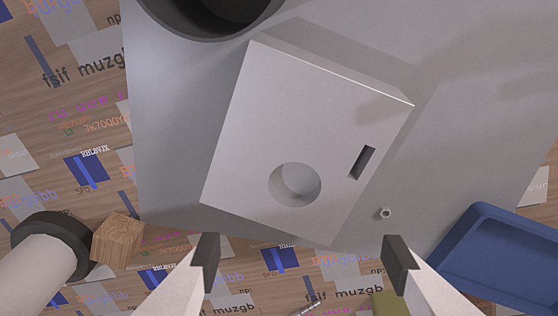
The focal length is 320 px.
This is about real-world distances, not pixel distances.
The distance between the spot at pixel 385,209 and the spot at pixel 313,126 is 13.2 centimeters.
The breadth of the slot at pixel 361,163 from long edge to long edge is 0.9 centimeters.
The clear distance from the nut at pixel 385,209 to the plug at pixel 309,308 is 13.4 centimeters.
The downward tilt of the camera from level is 63°.
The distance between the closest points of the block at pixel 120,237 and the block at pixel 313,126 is 10.1 centimeters.
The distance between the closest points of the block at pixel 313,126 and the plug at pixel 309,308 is 11.9 centimeters.
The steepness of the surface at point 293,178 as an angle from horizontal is 0°.
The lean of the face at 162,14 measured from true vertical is 0°.
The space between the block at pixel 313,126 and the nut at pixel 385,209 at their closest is 4.5 centimeters.
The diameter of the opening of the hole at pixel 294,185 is 4.3 centimeters.
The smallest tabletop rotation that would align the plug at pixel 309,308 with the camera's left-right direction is 46°.
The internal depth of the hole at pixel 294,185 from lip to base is 1.6 centimeters.
